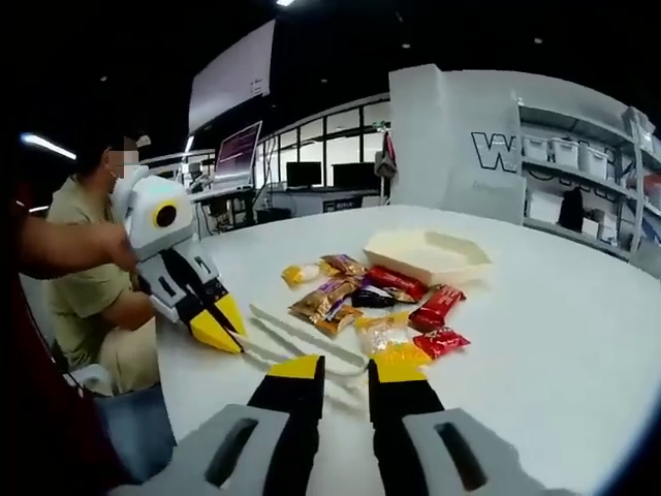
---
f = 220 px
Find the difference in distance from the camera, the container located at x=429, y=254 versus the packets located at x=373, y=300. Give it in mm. 136
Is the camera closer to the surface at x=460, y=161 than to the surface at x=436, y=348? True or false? False.
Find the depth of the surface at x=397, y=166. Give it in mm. 2538
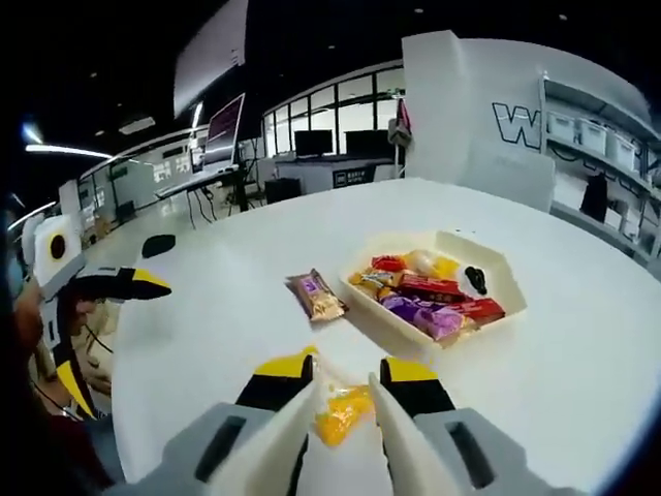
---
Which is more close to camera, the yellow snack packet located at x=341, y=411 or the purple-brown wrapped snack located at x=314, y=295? yellow snack packet
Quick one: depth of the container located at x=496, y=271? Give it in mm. 232
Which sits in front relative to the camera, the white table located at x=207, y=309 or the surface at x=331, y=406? surface at x=331, y=406
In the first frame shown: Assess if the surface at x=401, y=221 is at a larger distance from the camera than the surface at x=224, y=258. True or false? True.
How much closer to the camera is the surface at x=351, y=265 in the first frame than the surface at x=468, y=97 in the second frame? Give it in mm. 1219
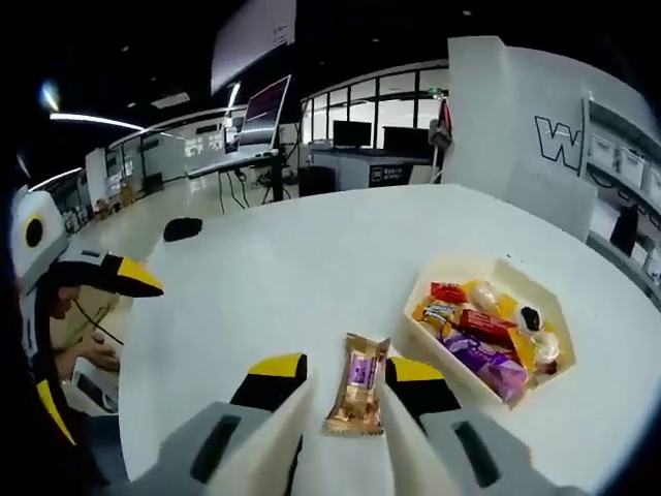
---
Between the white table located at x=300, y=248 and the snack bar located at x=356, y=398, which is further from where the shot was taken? white table
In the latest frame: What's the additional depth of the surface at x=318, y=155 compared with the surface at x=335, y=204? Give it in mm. 1960
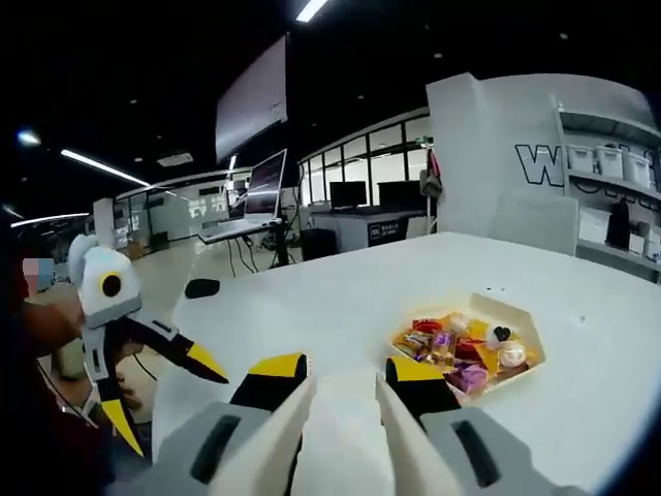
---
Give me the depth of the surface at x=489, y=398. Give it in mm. 150
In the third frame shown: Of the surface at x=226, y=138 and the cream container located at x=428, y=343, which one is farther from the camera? surface at x=226, y=138
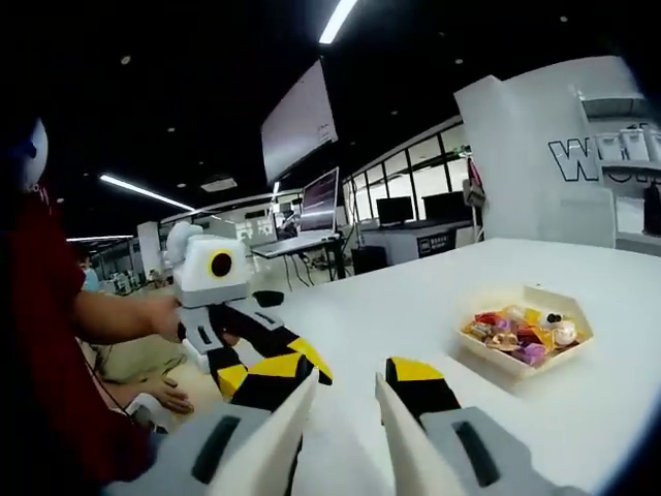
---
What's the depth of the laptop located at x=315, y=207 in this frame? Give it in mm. 874
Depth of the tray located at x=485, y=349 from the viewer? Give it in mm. 181
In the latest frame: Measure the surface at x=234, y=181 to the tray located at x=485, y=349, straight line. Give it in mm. 5156
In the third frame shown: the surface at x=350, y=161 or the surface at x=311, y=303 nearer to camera surface at x=311, y=303
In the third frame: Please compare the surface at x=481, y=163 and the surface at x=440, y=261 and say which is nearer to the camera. surface at x=440, y=261
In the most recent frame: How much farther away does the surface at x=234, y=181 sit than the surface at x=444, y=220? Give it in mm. 1660
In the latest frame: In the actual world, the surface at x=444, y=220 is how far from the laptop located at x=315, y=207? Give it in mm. 2264
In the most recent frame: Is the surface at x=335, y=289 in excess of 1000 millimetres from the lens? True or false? False.
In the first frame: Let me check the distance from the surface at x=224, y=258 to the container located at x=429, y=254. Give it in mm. 387
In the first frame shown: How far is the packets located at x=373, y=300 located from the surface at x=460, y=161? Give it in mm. 2650
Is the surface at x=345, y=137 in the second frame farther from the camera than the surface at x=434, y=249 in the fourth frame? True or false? True.
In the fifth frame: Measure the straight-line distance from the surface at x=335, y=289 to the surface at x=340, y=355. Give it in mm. 310
